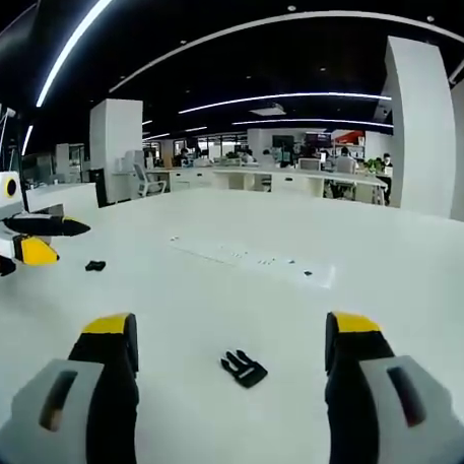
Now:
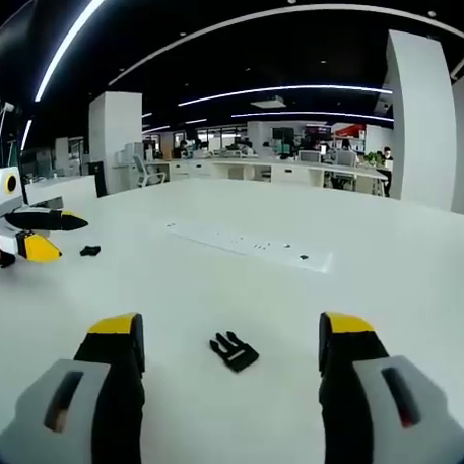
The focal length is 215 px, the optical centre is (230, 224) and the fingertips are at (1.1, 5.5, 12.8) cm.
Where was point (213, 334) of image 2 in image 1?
[223, 353]
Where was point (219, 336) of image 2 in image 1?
[229, 355]
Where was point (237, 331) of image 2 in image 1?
[245, 350]
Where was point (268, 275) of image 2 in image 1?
[273, 292]
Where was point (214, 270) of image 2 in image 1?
[220, 287]
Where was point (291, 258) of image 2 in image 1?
[296, 274]
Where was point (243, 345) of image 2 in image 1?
[252, 363]
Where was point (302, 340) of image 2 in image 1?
[307, 356]
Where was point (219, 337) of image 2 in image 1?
[229, 356]
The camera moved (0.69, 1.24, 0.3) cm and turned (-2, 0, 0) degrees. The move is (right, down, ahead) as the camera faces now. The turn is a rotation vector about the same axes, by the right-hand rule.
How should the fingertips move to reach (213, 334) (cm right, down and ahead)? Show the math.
Same point in image 1: (223, 353)
Lens distortion: significant, but it mostly cancels in the depth
With the camera's turn undone = (223, 353) rotated by (2, 0, 0) degrees = (223, 343)
Disparity in x = 223 - 213 = 10 px
Pixels from centre = 223 - 230 = -7 px
Depth = (focal length * move right - pixels from centre * move ahead) / disparity = (215 * 0.69 - (-7) * 0.3) / 10 = (148.35 - (-2.1)) / 10 = 150.45 / 10 = 15.0 cm
Right of the camera ≈ -1.4 cm
Down from the camera ≈ 8.5 cm
Offset = (right, down, depth) - fingertips = (-1.4, 8.5, 15.0) - (1.1, 5.5, 12.8) = (-2.5, 3.0, 2.2) cm
Between the fingers? no
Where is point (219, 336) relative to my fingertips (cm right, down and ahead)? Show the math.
Same point in image 1: (229, 355)
Lens distortion: significant, but it mostly cancels in the depth
With the camera's turn undone = (229, 355) rotated by (2, 0, 0) degrees = (229, 345)
Disparity in x = 229 - 219 = 10 px
Pixels from centre = 229 - 230 = -1 px
Depth = (focal length * move right - pixels from centre * move ahead) / disparity = (215 * 0.69 - (-1) * 0.3) / 10 = (148.35 - (-0.3)) / 10 = 148.65 / 10 = 14.9 cm
Right of the camera ≈ -0.8 cm
Down from the camera ≈ 8.6 cm
Offset = (right, down, depth) - fingertips = (-0.8, 8.6, 14.9) - (1.1, 5.5, 12.8) = (-1.9, 3.1, 2.1) cm
Between the fingers? no
